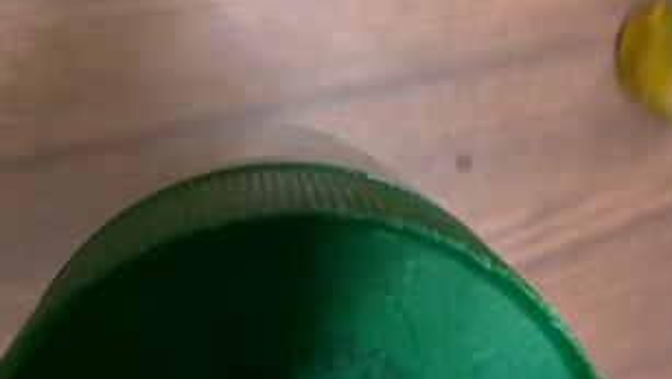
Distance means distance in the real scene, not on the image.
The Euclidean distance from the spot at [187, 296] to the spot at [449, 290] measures 26 millimeters.
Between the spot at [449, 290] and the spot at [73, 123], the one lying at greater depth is the spot at [73, 123].
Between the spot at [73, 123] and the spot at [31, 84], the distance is 27 millimeters.
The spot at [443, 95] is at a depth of 375 millimeters.
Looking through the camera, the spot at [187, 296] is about 68 millimeters away.
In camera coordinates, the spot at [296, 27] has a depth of 351 millimeters.
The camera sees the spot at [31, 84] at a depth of 334 millimeters.
